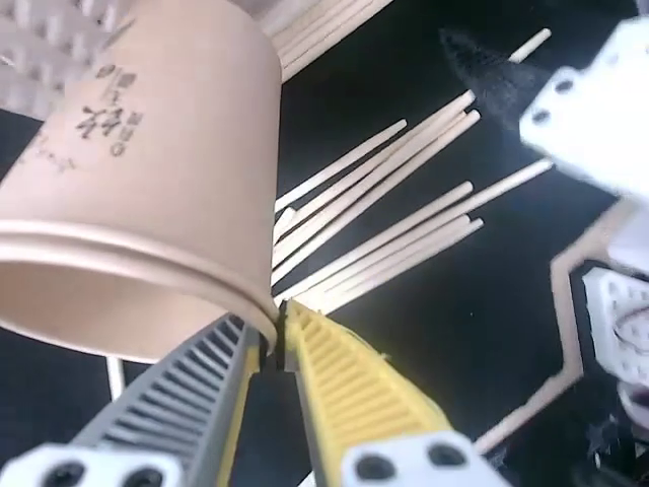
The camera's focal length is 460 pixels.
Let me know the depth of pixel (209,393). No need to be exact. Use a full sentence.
The distance from the camera to pixel (209,393) is 9 centimeters.
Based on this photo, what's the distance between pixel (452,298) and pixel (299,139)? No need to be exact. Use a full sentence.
The estimated distance from pixel (299,139) to pixel (452,298) is 12 centimeters.
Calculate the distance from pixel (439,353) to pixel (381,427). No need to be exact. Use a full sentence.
The Euclidean distance from pixel (439,353) to pixel (381,427) measures 19 centimeters.
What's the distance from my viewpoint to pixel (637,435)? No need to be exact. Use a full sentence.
From where the picture was taken, pixel (637,435) is about 25 centimeters away.
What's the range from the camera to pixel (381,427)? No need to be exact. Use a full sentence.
The estimated depth of pixel (381,427) from the camera is 9 centimeters.
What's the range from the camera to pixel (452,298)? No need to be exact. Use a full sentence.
From where the picture was taken, pixel (452,298) is about 26 centimeters away.
